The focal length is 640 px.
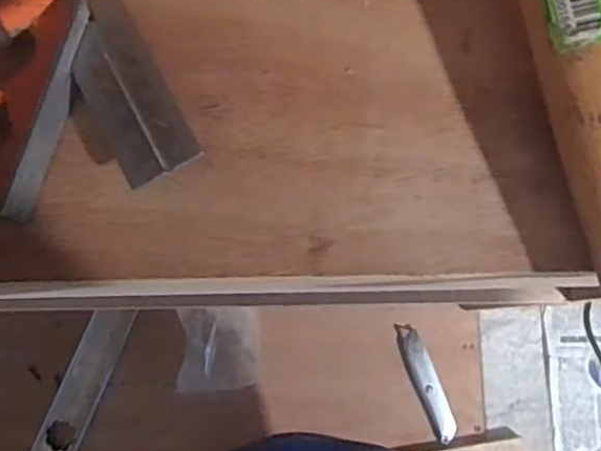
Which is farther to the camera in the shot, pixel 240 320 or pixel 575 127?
pixel 240 320

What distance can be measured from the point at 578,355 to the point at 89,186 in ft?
2.710

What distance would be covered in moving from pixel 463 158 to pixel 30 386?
83.8 centimetres

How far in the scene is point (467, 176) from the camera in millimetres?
200

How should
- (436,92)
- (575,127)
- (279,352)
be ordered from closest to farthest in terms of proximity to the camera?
1. (575,127)
2. (436,92)
3. (279,352)

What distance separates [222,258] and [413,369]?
2.357ft

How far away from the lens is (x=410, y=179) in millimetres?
200

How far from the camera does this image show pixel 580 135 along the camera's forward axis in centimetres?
18.0

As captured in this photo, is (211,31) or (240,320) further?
(240,320)

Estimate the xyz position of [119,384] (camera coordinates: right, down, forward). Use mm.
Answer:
(-249, 218, 883)

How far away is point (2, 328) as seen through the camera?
0.897 meters

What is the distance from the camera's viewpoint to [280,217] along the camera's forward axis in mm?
201

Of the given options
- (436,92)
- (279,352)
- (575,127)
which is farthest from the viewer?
(279,352)

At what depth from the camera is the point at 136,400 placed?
2.858ft

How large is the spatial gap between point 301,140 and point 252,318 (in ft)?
2.283

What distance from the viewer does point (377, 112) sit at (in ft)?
0.672

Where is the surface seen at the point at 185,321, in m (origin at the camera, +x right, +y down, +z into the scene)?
(-0.158, 0.131, 0.882)

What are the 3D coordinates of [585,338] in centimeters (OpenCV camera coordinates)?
(38.8, 15.3, 88.1)

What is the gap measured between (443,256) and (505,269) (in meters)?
0.019

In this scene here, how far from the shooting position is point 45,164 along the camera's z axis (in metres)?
0.201

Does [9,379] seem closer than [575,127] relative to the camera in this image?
No

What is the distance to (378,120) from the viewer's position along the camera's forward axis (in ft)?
0.670

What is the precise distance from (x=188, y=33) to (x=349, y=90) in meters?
0.056
